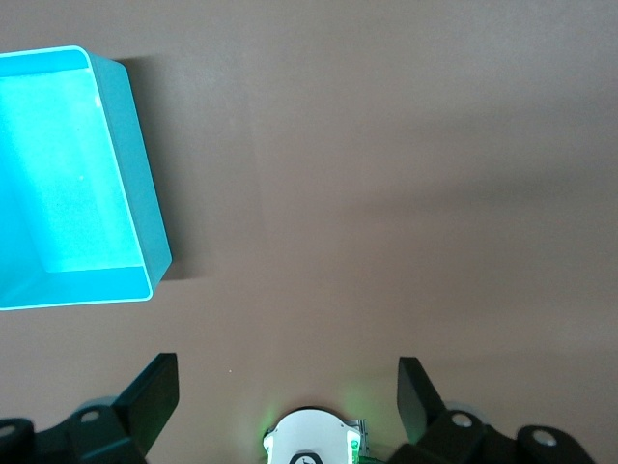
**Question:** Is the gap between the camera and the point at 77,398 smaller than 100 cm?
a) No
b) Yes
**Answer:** b

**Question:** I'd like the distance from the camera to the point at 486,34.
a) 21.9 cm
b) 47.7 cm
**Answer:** b

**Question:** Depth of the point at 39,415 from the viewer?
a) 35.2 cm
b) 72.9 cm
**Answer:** b

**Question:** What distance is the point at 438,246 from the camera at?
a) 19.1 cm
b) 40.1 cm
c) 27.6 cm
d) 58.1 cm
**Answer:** d

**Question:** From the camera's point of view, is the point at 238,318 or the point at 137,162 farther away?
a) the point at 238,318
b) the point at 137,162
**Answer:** a

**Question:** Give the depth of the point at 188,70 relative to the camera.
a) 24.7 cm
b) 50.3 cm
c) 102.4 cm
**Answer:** b

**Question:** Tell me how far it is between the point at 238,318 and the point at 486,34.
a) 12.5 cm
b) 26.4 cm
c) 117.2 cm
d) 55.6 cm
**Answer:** d

